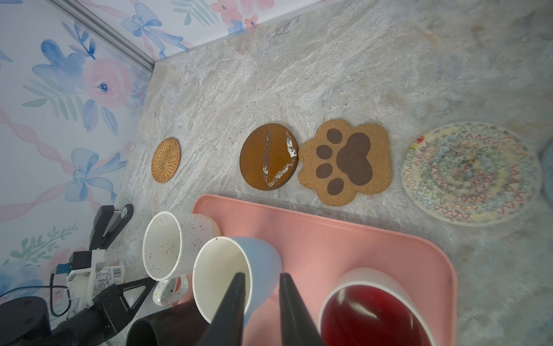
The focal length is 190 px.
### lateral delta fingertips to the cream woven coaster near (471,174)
8.6 inches right

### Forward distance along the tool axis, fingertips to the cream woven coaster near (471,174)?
~4.9 inches

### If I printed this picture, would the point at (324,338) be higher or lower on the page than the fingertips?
lower

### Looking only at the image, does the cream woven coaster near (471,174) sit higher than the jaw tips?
yes

